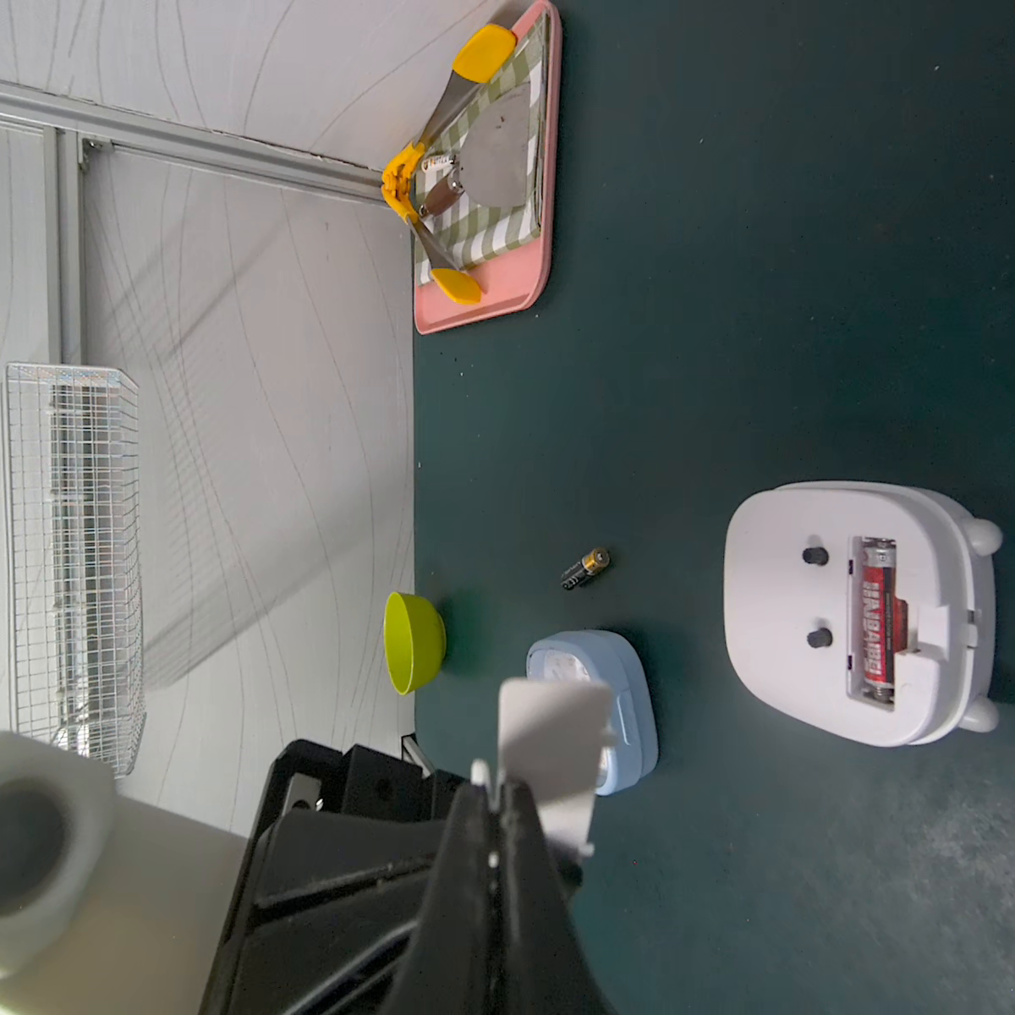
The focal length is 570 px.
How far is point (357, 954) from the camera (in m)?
0.106
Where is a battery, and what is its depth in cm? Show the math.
Position in the image: (875, 607)
Edges: (878, 538), (878, 702)
Size in the image = 702 - 538 = 164 px
Physical size ~ 5.5 cm
Depth = focal length * physical size / size in the image = 570 * 5.5 / 164 = 19.1 cm
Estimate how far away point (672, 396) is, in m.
0.340
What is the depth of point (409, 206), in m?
0.638
